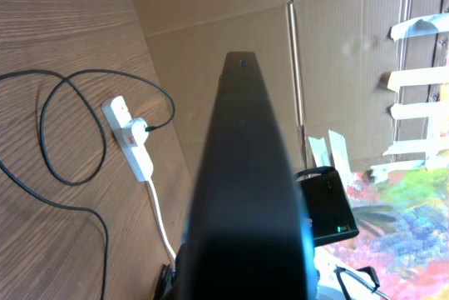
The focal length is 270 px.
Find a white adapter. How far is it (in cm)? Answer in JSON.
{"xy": [129, 127], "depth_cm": 56.6}
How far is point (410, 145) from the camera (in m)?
0.936
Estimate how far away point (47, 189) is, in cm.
38.7
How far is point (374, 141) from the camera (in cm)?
93.9
